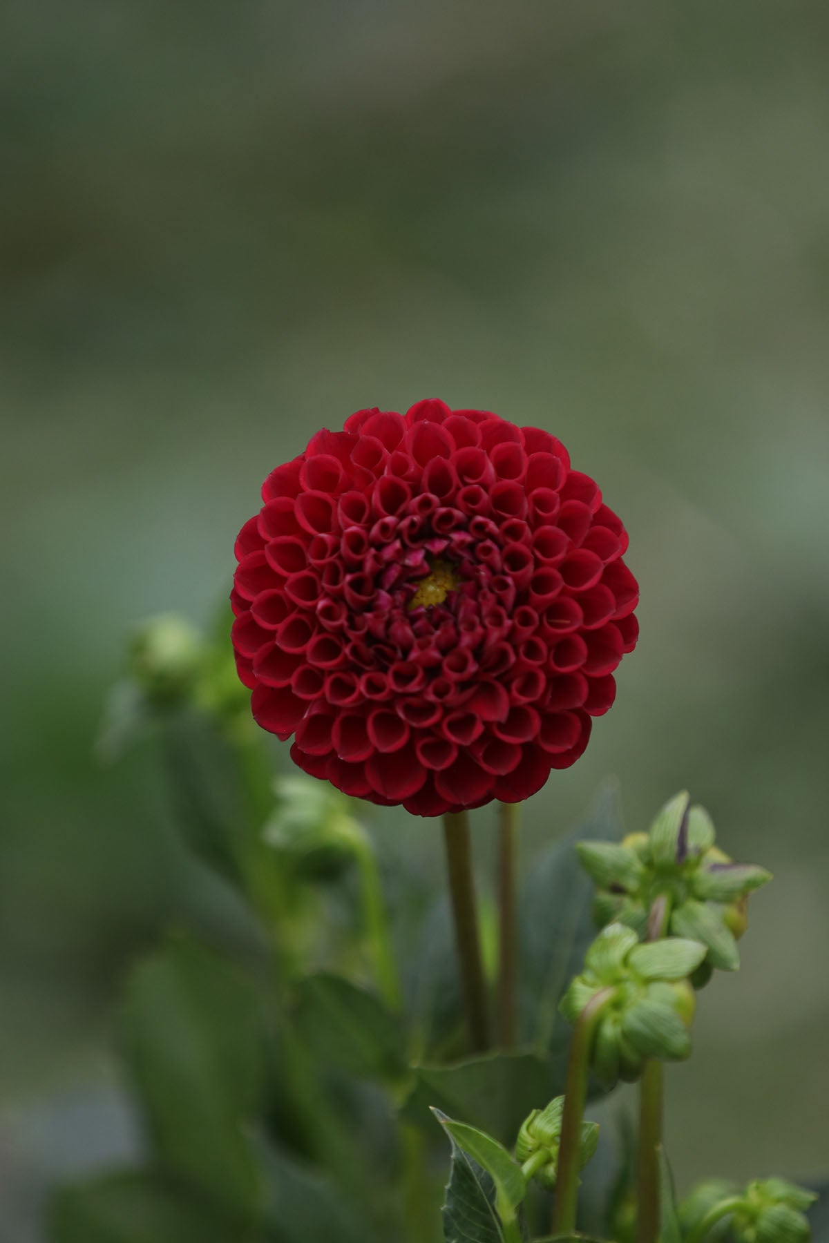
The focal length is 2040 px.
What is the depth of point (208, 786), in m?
0.37
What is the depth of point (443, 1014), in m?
0.33
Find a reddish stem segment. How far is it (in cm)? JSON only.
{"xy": [466, 926], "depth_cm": 28.7}
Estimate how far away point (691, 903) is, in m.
0.26
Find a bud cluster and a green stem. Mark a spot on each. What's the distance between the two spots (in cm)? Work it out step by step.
Bud cluster: at (676, 882), depth ≈ 26.4 cm
Green stem: at (575, 1112), depth ≈ 24.8 cm
Difference across the image ≈ 3.0 cm
Depth difference = 26.4 - 24.8 = 1.6 cm
Distance = sqrt(difference across the image^2 + depth difference^2) = sqrt(3.0^2 + 1.6^2) = 3.4 cm
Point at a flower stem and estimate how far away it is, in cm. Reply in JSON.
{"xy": [506, 922], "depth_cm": 30.1}
